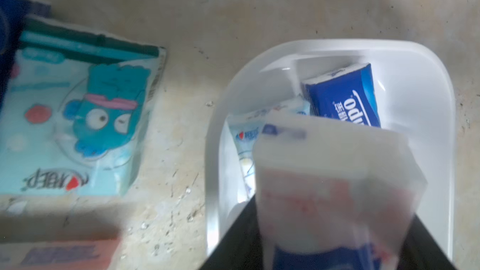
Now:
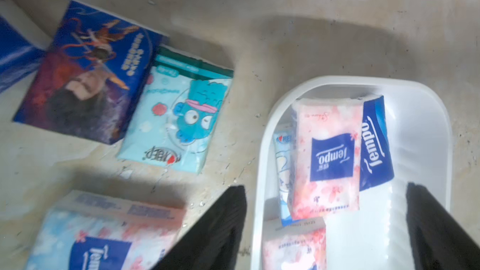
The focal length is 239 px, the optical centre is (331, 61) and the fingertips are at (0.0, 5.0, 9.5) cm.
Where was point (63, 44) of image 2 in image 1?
out of view
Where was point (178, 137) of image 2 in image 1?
[79, 151]
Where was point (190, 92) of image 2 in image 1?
[90, 83]
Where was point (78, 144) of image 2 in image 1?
out of view
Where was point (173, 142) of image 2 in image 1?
[72, 159]
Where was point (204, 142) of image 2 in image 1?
[125, 151]
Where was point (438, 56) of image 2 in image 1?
[427, 12]
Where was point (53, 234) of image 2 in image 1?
out of view
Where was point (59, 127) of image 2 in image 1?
out of view
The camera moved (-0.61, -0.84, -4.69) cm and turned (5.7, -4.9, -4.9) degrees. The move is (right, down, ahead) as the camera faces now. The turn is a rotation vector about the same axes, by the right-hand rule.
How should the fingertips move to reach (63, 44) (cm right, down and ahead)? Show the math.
Match in image 1: out of view, so can't triangulate
Depth by eye ~ 14.1 cm
Right of the camera = (x - centre x) * depth / focal length = (63 - 331) * 14.1 / 239 = -15.8 cm
Down from the camera = (y - centre y) * depth / focal length = (44 - 61) * 14.1 / 239 = -1.0 cm
Offset = (right, down, depth) - fingertips = (-15.8, -1.0, 14.1) - (0.0, 5.0, 9.5) = (-15.8, -6.0, 4.6) cm
Between the fingers? no
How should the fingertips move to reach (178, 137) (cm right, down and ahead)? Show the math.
Match in image 1: (79, 151)
Lens distortion: small
With the camera's turn undone = (79, 151) rotated by (-5.7, 4.9, 4.9) degrees = (103, 150)
Shift in x = 103 - 178 = -75 px
Pixels from centre = 103 - 331 = -228 px
Depth = (focal length * move right - pixels from centre * move ahead) / shift = (239 * (-0.61) - (-228) * (-4.69)) / (-75) = (-145.79 - 1069.32) / (-75) = -1215.11 / (-75) = 16.2 cm
Right of the camera ~ -10.3 cm
Down from the camera ~ 4.9 cm
Offset = (right, down, depth) - fingertips = (-10.3, 4.9, 16.2) - (0.0, 5.0, 9.5) = (-10.3, -0.1, 6.7) cm
Between the fingers? no
